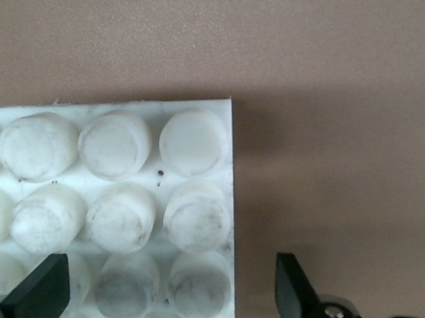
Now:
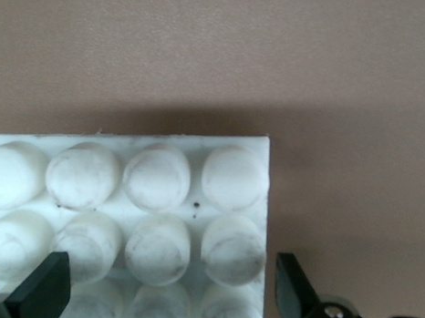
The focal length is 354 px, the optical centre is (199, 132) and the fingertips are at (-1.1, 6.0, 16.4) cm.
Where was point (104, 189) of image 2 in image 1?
[59, 158]
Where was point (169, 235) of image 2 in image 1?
[128, 203]
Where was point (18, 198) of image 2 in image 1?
out of view
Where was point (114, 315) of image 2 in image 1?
[79, 287]
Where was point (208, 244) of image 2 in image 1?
[169, 211]
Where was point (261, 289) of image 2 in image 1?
[231, 256]
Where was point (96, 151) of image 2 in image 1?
[49, 120]
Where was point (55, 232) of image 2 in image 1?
[13, 205]
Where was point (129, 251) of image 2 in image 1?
[89, 221]
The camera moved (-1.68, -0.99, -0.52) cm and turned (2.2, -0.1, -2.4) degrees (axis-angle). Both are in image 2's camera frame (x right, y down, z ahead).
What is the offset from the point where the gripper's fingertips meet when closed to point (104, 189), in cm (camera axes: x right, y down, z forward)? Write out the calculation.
Match in image 1: (59, 158)
Lens distortion: small
Corrected for the turn = (59, 158) rotated by (-2.2, 0.1, 2.4) degrees = (58, 166)
Disparity in x = 58 − 104 = -46 px
Pixels from centre = 58 − 199 = -141 px
Depth = (focal length × move right − pixels from centre × move ahead) / disparity = (354 × (-1.68) − (-141) × (-0.52)) / (-46) = (-594.72 − 73.32) / (-46) = -668.04 / (-46) = 14.5 cm
Right of the camera = (x − centre x) × depth / focal length = (104 − 199) × 14.5 / 354 = -3.9 cm
Down from the camera = (y − centre y) × depth / focal length = (189 − 132) × 14.5 / 354 = 2.3 cm
Offset = (right, down, depth) − fingertips = (-3.9, 2.3, 14.5) − (-1.1, 6.0, 16.4) = (-2.8, -3.7, -1.9) cm
Is that point where the fingertips would close? no
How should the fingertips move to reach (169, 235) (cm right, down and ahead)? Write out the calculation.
Match in image 1: (128, 203)
Lens distortion: small
Corrected for the turn = (128, 203) rotated by (-2.2, 0.1, 2.4) degrees = (125, 214)
Disparity in x = 125 − 169 = -44 px
Pixels from centre = 125 − 199 = -74 px
Depth = (focal length × move right − pixels from centre × move ahead) / disparity = (354 × (-1.68) − (-74) × (-0.52)) / (-44) = (-594.72 − 38.48) / (-44) = -633.2 / (-44) = 14.4 cm
Right of the camera = (x − centre x) × depth / focal length = (169 − 199) × 14.4 / 354 = -1.2 cm
Down from the camera = (y − centre y) × depth / focal length = (235 − 132) × 14.4 / 354 = 4.2 cm
Offset = (right, down, depth) − fingertips = (-1.2, 4.2, 14.4) − (-1.1, 6.0, 16.4) = (-0.1, -1.8, -2.0) cm
Is that point where the fingertips would close? no
